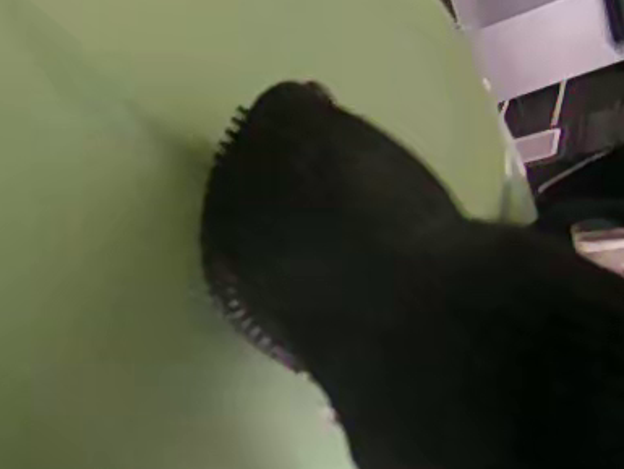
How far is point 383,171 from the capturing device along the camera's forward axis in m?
0.093

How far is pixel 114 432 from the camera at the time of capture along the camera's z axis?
92mm

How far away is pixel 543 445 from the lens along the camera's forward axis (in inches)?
2.78

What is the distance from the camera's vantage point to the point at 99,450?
9.0 centimetres

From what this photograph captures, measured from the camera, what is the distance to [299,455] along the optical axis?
10.6 centimetres

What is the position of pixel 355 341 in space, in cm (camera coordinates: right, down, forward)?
(0.3, 0.9, 8.1)

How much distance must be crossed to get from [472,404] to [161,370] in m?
0.037

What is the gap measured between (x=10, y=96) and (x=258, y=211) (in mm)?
32

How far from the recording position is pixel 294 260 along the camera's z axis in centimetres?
8.8

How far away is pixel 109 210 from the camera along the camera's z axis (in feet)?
0.331

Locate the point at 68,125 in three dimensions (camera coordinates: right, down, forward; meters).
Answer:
(-0.028, -0.013, 0.102)

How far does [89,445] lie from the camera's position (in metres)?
0.090

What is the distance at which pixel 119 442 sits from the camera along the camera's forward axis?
9.2cm

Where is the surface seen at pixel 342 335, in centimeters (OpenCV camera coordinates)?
(0.2, 0.9, 8.2)
